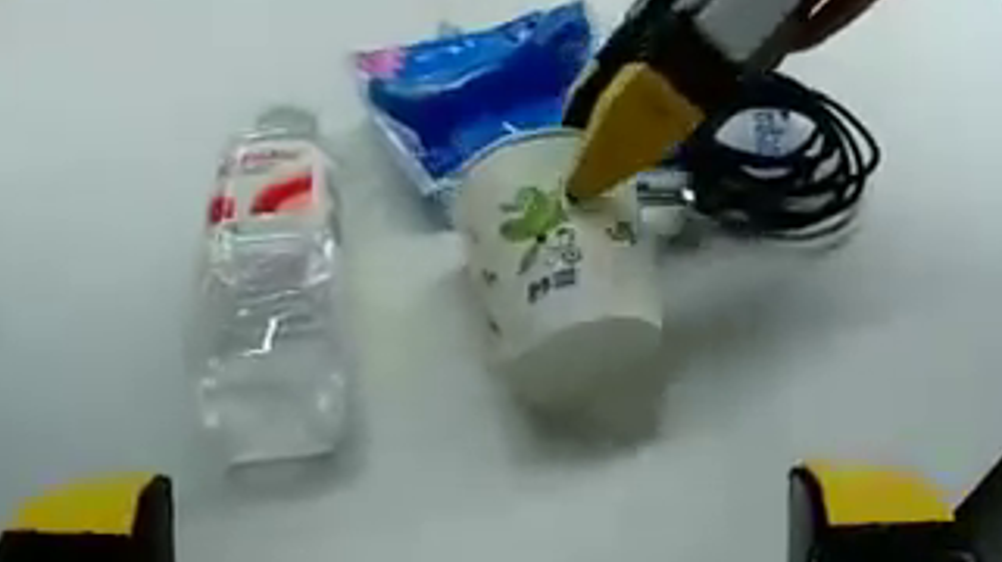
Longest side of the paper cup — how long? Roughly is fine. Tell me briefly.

Roughly 4 in.

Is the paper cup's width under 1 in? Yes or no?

No

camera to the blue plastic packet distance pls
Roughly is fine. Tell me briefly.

Roughly 12 in.

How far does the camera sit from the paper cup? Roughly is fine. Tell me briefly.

Roughly 8 in from the viewpoint.

